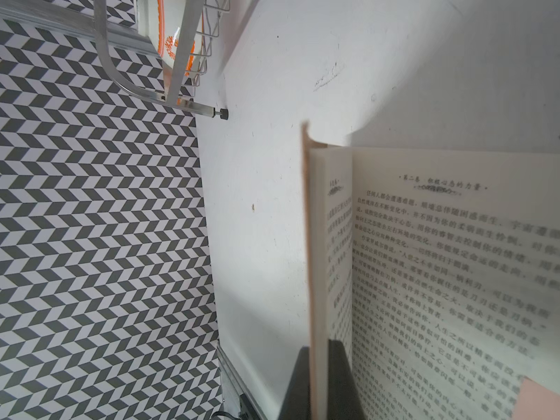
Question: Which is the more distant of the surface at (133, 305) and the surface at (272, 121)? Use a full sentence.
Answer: Ranking the surface at (133, 305) and the surface at (272, 121) by depth, the farther comes out as the surface at (133, 305).

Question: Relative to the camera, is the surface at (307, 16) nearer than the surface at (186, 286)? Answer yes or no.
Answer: yes

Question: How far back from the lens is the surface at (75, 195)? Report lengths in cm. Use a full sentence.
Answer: Measured from the camera, the surface at (75, 195) is 51.1 centimetres away.

